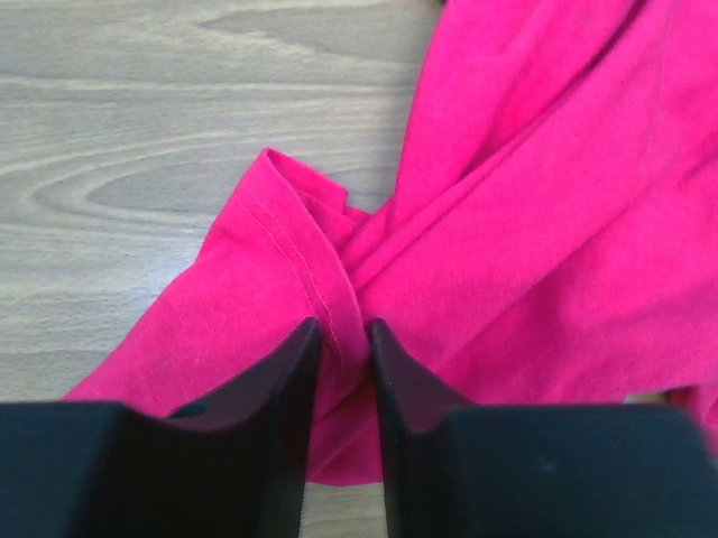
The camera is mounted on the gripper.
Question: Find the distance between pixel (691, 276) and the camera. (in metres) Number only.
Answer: 0.155

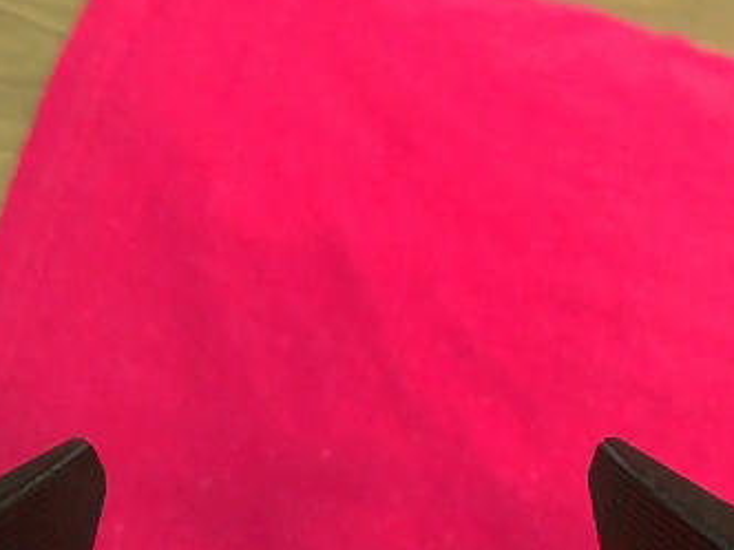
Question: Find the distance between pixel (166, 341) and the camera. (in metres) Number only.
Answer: 0.267

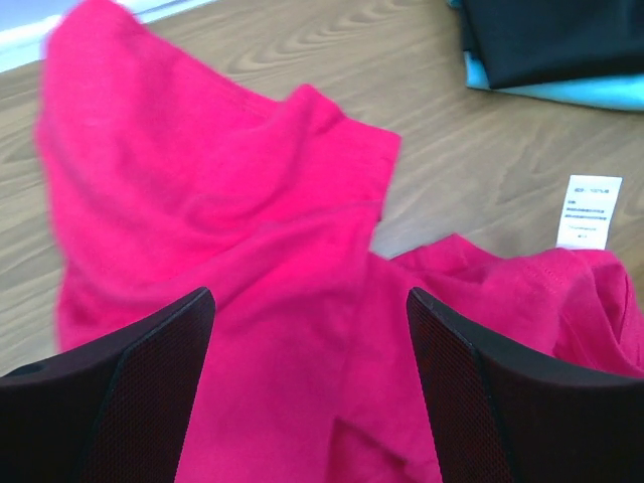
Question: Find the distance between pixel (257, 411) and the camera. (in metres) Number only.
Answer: 0.210

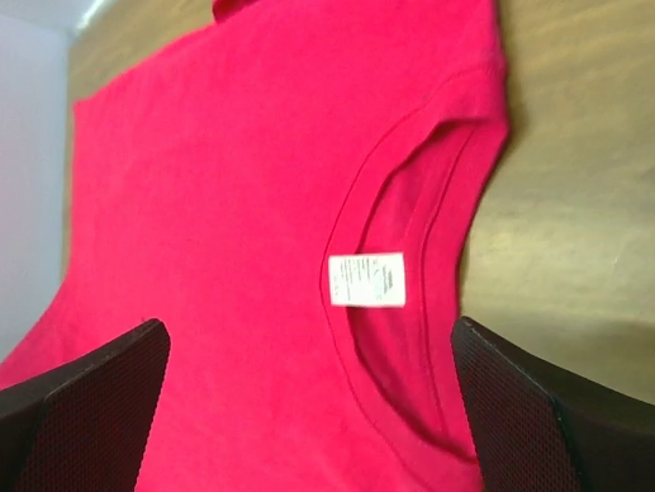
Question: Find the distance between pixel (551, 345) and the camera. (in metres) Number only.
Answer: 0.182

